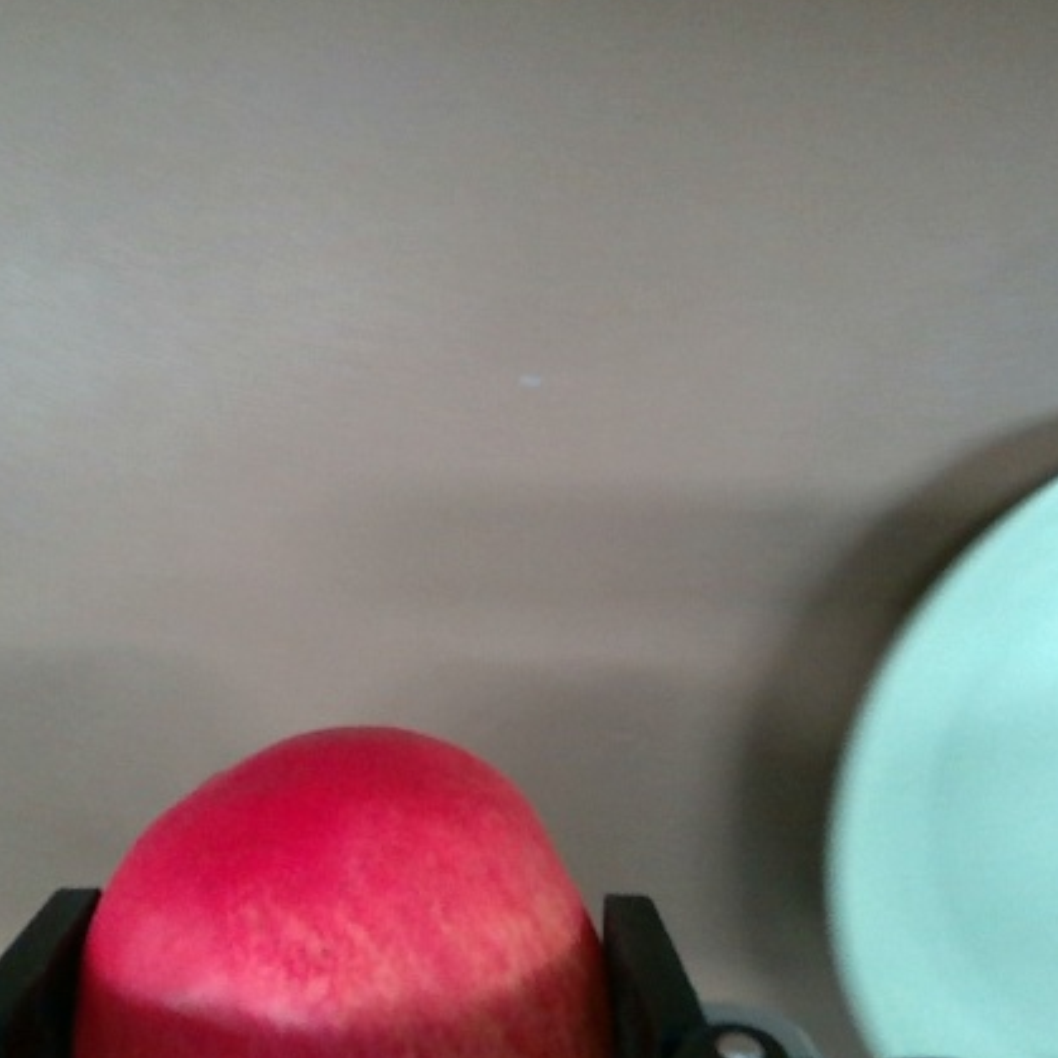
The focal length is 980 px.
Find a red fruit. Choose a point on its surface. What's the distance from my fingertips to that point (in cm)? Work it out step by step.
Where the fingertips would meet: at (361, 927), depth ≈ 16.4 cm
Red fruit: at (344, 960), depth ≈ 12.0 cm
Ahead = object depth − fingertip depth = 12.0 − 16.4 = -4.4 cm
Right of the fingertips ≈ 0.1 cm
Down from the fingertips ≈ -1.2 cm
Total distance = √(ahead² + right² + down²) = √((-4.4)² + 0.1² + (-1.2)²) = 4.6 cm
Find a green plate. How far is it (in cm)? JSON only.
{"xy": [1028, 832], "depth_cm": 25.9}
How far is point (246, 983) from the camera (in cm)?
11.9
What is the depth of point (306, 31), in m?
0.240
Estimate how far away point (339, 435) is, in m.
0.254
